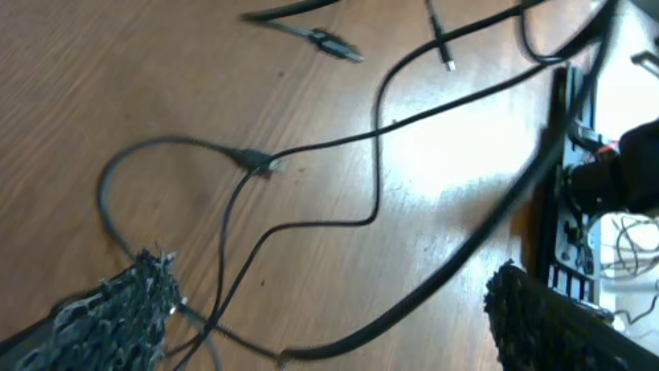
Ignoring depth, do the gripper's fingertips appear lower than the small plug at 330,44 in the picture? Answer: yes
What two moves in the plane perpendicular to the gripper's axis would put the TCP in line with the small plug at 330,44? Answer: left 9 mm; down 49 mm
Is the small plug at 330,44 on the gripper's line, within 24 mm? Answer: no
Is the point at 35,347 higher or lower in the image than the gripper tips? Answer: lower
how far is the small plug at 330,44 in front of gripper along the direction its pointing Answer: 399 mm
